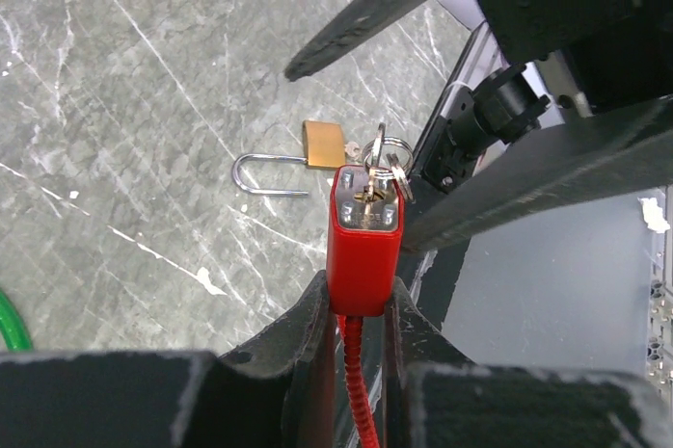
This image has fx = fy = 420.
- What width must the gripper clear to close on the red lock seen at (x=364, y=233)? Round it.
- about 2 cm
